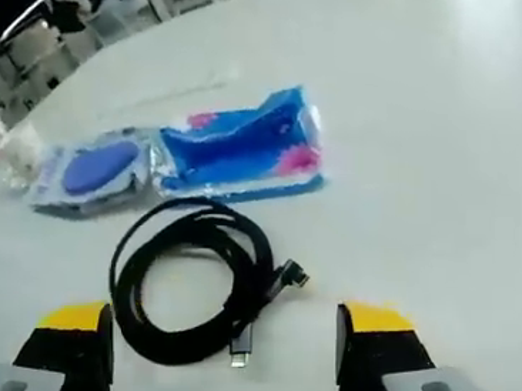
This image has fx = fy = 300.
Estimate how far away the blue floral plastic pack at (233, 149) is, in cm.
24.5
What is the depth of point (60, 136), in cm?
50.2
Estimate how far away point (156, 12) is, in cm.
328.3
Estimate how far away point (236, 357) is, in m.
0.130
